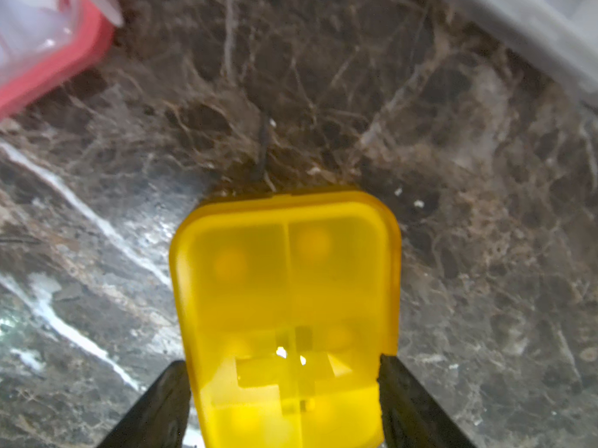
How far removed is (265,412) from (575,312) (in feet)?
0.438

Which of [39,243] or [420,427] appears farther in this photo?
[39,243]

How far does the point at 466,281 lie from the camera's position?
0.120 m

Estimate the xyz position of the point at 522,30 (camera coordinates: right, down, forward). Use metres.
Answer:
(0.062, -0.050, 0.081)

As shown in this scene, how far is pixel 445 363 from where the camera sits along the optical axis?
0.132 meters

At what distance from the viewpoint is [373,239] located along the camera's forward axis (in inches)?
3.58

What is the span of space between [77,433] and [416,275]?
15.8 cm

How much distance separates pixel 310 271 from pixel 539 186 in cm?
9.0

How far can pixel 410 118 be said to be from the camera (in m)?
0.096

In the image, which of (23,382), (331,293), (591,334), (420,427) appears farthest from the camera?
(591,334)

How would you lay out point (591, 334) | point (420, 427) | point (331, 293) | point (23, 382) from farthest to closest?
point (591, 334) → point (23, 382) → point (331, 293) → point (420, 427)

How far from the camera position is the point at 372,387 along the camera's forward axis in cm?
10.2

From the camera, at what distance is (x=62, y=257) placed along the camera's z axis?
0.099 metres

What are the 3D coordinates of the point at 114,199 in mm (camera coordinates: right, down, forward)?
(-62, -8, 95)

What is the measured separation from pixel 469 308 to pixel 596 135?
7.2cm

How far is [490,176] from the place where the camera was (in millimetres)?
106

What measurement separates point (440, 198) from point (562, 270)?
0.063 m

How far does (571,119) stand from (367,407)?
4.54 inches

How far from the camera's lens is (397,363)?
0.304 ft

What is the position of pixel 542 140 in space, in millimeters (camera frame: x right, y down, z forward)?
(84, -27, 104)

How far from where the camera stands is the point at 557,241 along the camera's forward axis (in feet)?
0.387

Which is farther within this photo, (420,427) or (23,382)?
(23,382)

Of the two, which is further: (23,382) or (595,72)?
(23,382)
